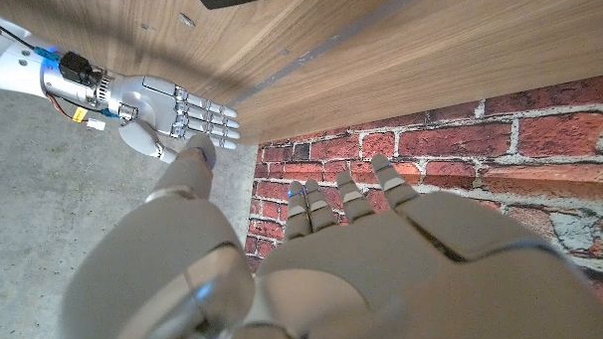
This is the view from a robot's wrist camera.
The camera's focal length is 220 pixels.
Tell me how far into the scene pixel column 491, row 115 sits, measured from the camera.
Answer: 40.4 cm.
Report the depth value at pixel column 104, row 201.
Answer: 70.1 cm.
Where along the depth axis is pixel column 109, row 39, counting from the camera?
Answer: 41.1 cm.
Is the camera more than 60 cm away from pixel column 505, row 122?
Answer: No.
